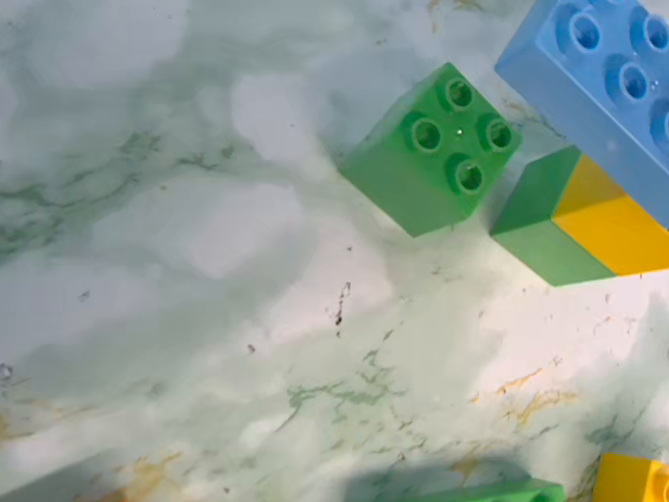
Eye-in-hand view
nearest pick (the point at (397,369), the point at (559,110))	the point at (559,110)
the point at (20,185) depth	7.9 inches
the point at (384,132) z distance from camera	7.8 inches
